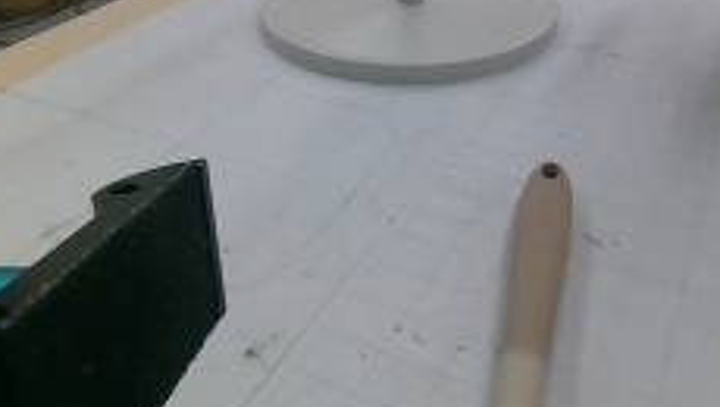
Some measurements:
**i need the depth for the handle located at [527, 327]**
Around 0.233 metres

**Kindly provide the distance between the spot at pixel [599, 183] and the handle located at [527, 327].**
Around 0.113 metres

**In terms of depth, which comes first from the camera: the spot at pixel [95, 32] or the spot at pixel [574, 198]?**
The spot at pixel [574, 198]

**Looking from the camera, how much further away is the spot at pixel [208, 104] than the spot at pixel [377, 173]?**
Around 0.062 metres

**Does the spot at pixel [599, 183] sit beyond the 0.4 metres mark from the camera?**
No

**Quick check: how far is the spot at pixel [208, 104] from the spot at pixel [180, 327]?**
Around 0.320 metres

